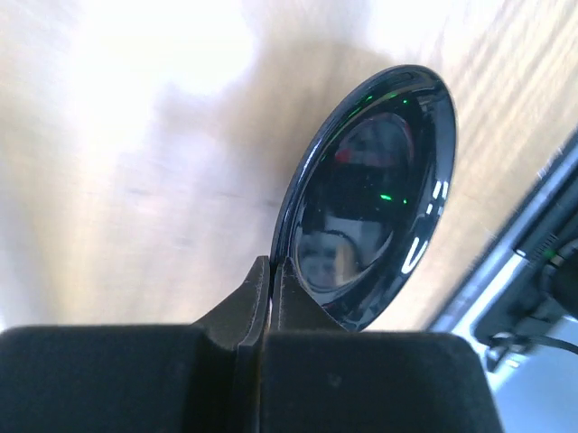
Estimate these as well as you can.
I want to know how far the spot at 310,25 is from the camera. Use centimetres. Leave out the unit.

20.0

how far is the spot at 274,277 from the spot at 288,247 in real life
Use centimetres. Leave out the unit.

2.0

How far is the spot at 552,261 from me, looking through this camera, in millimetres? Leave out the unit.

278

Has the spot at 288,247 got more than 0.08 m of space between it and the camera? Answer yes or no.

Yes

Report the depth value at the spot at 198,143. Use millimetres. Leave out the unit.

226

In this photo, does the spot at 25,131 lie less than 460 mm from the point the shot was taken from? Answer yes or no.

Yes

